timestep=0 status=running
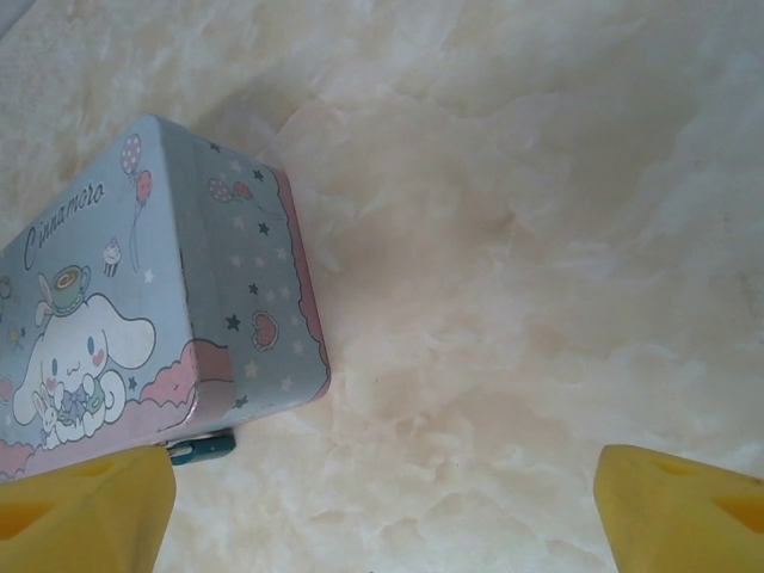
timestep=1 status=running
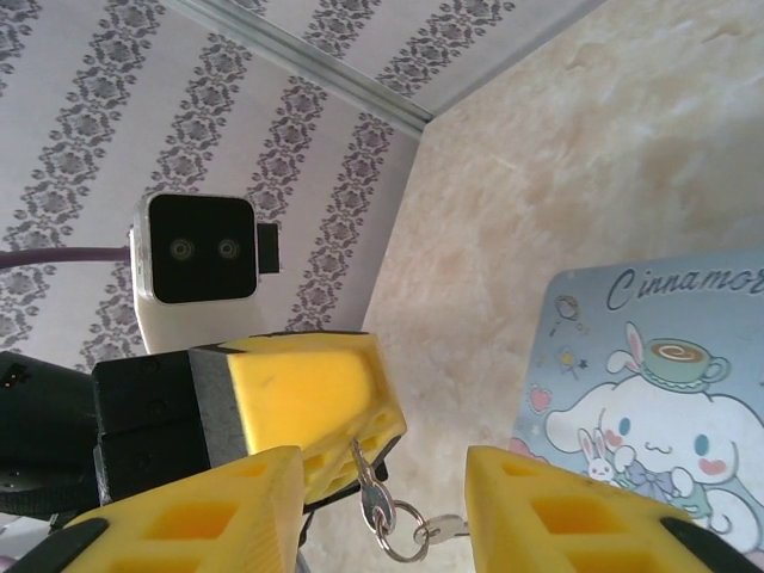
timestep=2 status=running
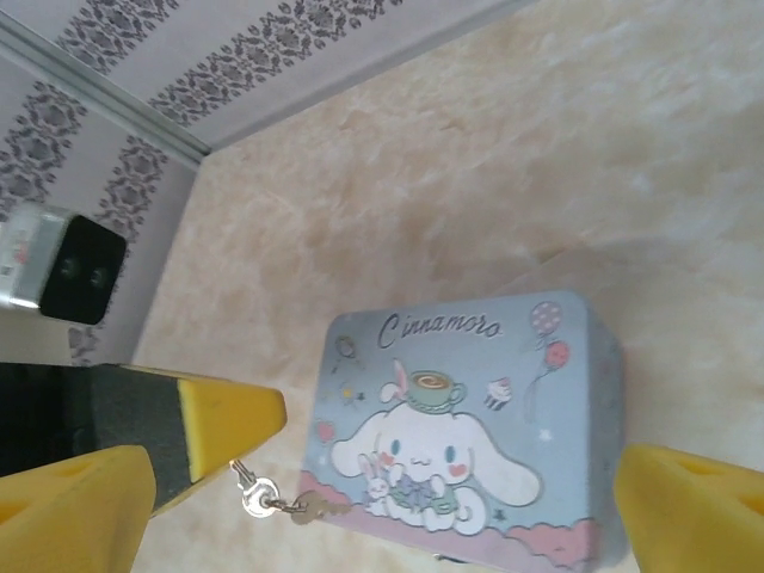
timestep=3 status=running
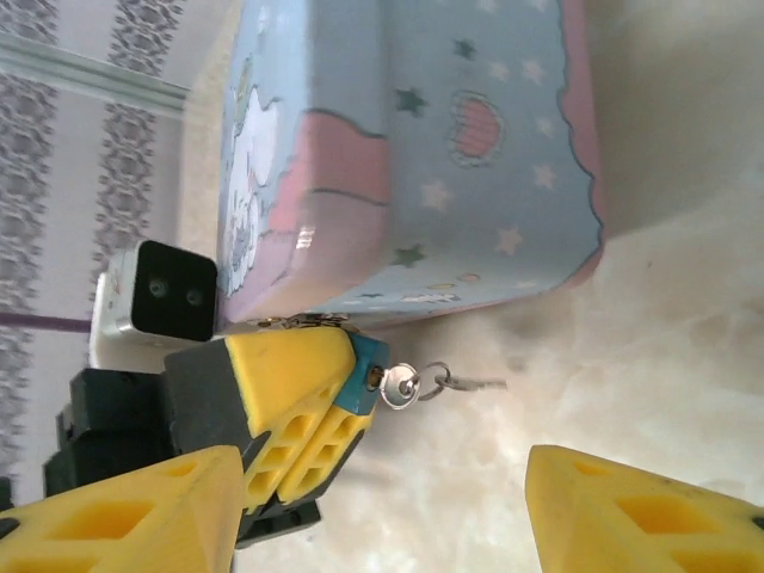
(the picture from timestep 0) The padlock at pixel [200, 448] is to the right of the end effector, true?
Nope.
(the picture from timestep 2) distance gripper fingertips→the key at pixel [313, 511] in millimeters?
212 millimeters.
